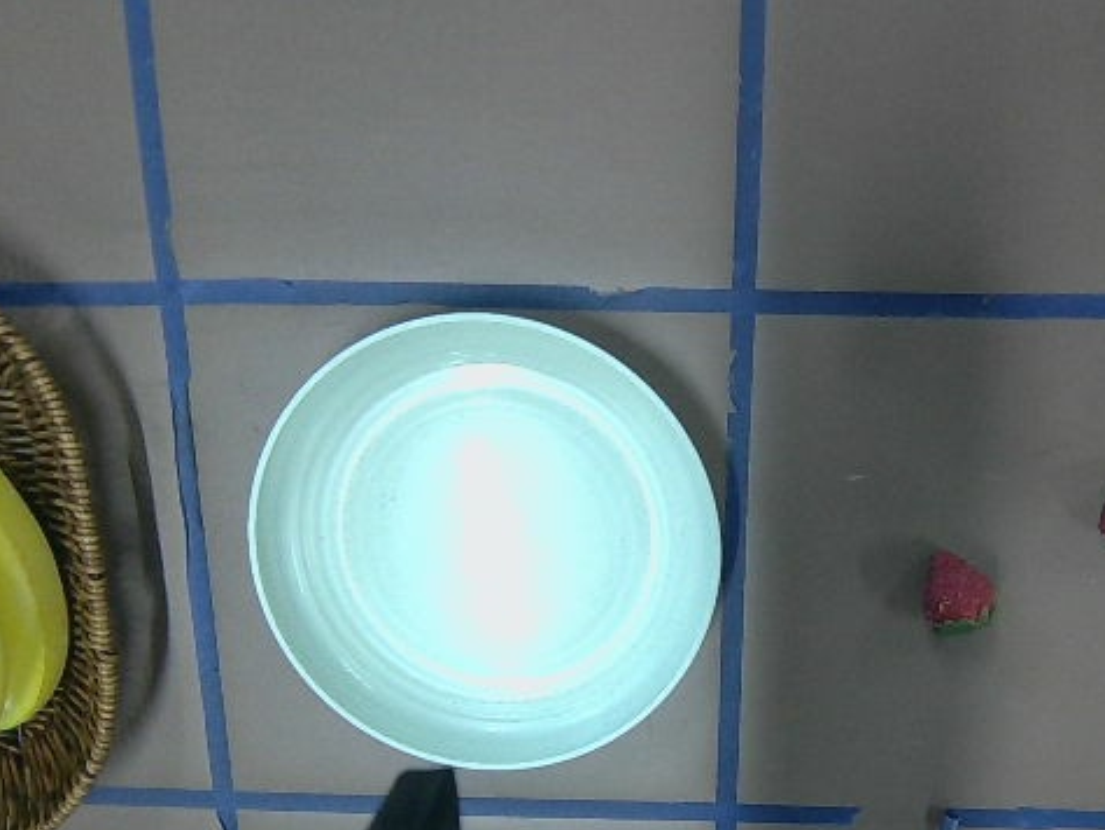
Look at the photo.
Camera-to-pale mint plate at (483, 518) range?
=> 468mm
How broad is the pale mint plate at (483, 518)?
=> 195mm
